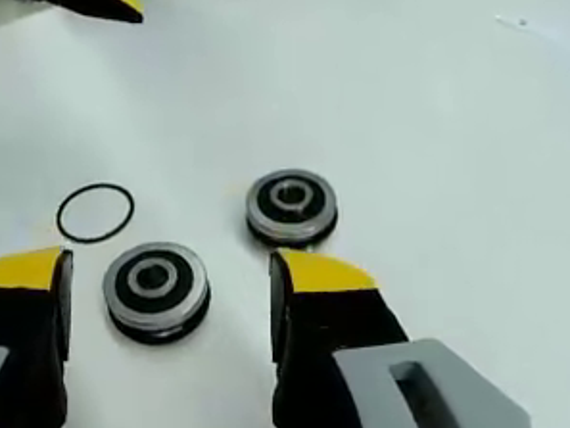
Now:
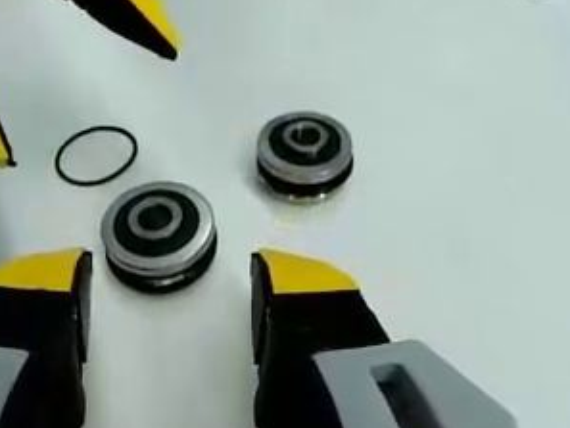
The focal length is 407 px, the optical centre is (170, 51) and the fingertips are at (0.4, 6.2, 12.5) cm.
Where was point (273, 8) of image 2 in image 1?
[261, 55]
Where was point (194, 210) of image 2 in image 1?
[189, 269]
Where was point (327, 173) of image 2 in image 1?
[312, 229]
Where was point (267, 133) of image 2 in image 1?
[255, 192]
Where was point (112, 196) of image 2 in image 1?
[112, 255]
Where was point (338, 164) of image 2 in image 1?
[323, 219]
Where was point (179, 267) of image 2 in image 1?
[176, 321]
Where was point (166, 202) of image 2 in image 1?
[162, 263]
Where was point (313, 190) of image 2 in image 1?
[300, 245]
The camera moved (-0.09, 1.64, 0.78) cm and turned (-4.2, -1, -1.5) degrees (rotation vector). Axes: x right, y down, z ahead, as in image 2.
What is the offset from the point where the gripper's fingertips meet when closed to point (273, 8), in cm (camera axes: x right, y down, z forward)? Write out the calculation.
In image 1: (261, 55)
Lens distortion: small
With the camera's turn undone = (261, 55) rotated by (4.2, 1, 1.5) degrees = (269, 28)
Parallax in y = 28 - 8 = 20 px
Pixels from centre = 28 - 51 = -23 px
Depth = (focal length * move down - pixels from centre * move ahead) / parallax = (407 * 1.64 - (-23) * 0.78) / 20 = (667.48 - (-17.94)) / 20 = 685.42 / 20 = 34.3 cm
Right of the camera: about 8.9 cm
Down from the camera: about -3.7 cm
Offset = (right, down, depth) - fingertips = (8.9, -3.7, 34.3) - (0.4, 6.2, 12.5) = (8.5, -9.9, 21.8) cm
If I closed now, would that point be between the fingertips? no
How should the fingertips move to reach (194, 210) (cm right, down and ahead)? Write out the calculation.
In image 1: (189, 269)
Lens distortion: too large to triangulate
Depth: about 13.9 cm
Right of the camera: about 0.9 cm
Down from the camera: about 5.7 cm
Offset = (right, down, depth) - fingertips = (0.9, 5.7, 13.9) - (0.4, 6.2, 12.5) = (0.5, -0.5, 1.4) cm
If I closed now, would that point be between the fingertips? maybe
